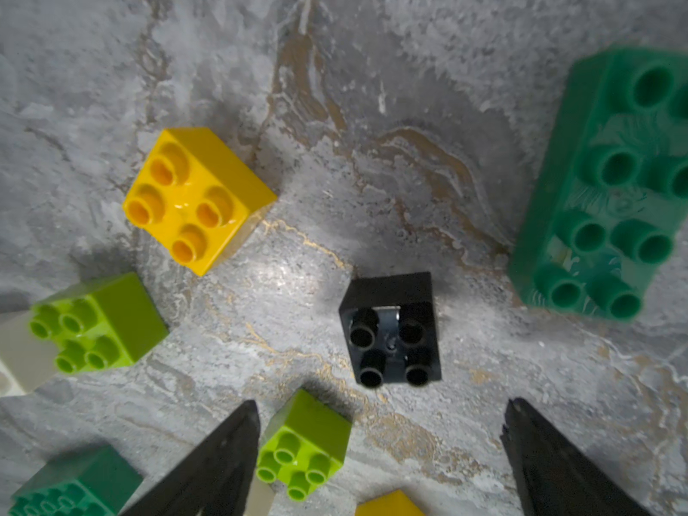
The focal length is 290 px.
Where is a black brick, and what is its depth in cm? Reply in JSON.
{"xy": [391, 330], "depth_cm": 9.6}
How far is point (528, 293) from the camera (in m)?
0.089
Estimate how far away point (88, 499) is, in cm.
15.9
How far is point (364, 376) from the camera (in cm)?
10.3
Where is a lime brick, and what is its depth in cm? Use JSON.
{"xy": [303, 441], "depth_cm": 12.2}
